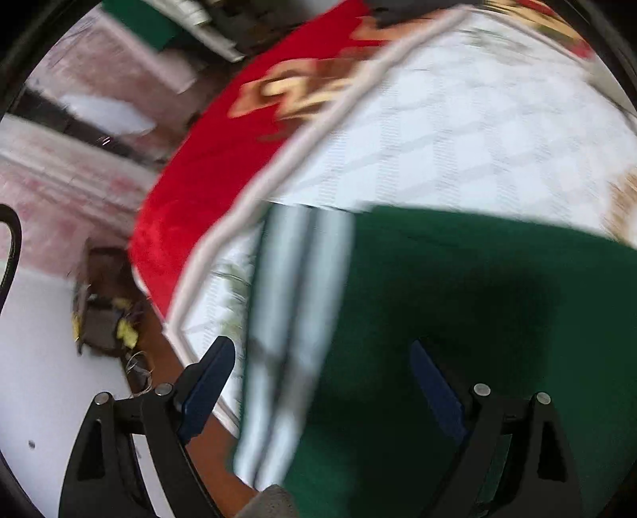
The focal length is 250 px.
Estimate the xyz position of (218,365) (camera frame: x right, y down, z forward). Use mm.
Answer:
(-41, 39, 88)

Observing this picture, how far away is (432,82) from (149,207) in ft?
1.545

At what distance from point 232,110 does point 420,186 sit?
32.1 cm

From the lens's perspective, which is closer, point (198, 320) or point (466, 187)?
point (466, 187)

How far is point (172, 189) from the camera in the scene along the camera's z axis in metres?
0.330

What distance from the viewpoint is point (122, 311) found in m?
1.172

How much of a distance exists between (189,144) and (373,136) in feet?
1.096

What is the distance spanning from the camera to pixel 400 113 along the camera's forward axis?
202mm

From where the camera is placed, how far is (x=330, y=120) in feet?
0.790

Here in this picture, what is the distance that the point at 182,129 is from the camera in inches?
47.01

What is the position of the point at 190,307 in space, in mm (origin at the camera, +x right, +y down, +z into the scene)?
(-150, 46, 255)

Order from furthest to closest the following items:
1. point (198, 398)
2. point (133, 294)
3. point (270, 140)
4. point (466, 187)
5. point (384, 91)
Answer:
point (133, 294)
point (270, 140)
point (384, 91)
point (466, 187)
point (198, 398)

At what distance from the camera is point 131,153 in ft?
3.547

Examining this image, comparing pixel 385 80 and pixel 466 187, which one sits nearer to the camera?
pixel 466 187

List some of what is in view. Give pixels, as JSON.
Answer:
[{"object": "dark green knit garment", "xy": [477, 318]}]

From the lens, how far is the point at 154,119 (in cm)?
101.3

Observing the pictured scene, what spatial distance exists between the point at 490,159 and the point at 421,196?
0.077 m

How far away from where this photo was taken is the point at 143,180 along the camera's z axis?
122.9 centimetres
